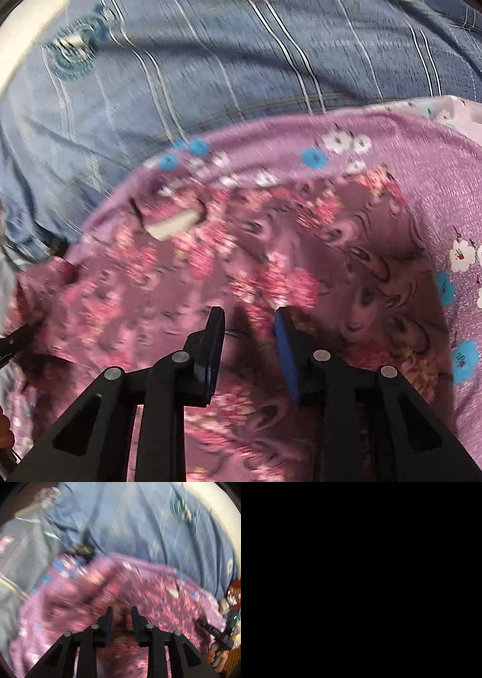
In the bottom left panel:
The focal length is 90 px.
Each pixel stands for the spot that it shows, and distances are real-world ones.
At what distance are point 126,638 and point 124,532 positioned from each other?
0.289m

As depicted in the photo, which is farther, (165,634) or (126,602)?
(126,602)

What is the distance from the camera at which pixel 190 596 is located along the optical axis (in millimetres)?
329

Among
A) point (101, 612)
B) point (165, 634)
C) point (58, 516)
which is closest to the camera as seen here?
point (165, 634)

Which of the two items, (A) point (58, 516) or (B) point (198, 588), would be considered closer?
(A) point (58, 516)

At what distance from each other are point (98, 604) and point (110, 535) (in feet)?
0.719

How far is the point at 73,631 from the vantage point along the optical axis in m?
0.138

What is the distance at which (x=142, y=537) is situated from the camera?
276mm

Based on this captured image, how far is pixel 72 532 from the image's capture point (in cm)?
24.7

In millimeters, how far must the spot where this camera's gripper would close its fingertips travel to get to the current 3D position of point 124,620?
58

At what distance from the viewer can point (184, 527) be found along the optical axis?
0.242 m

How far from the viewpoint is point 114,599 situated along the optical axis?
19.9 cm

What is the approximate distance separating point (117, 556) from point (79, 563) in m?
0.126

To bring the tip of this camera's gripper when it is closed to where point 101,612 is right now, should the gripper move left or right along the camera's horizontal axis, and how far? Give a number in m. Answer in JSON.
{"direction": "left", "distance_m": 0.038}

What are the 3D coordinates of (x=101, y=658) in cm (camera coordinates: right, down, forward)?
(-3.3, 12.3, 11.8)

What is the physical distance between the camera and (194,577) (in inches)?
13.30

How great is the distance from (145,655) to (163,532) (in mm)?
348

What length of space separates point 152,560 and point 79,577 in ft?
0.798

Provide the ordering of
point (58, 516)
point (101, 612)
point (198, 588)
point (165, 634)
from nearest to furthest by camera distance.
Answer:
1. point (165, 634)
2. point (101, 612)
3. point (58, 516)
4. point (198, 588)

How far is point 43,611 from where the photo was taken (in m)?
0.134

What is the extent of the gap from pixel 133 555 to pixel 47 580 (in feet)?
0.890

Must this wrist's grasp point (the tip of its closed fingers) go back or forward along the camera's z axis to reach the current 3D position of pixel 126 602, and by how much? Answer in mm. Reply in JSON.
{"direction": "forward", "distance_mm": 70}

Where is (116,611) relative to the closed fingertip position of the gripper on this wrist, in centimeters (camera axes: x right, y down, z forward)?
(-1.0, 2.1, 5.1)

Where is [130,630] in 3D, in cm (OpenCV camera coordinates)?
(1.7, 8.8, 16.4)

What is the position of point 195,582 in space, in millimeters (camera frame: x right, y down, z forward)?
(359, -8, 348)

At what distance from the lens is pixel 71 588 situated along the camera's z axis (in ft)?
0.642

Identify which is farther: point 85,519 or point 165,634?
point 85,519
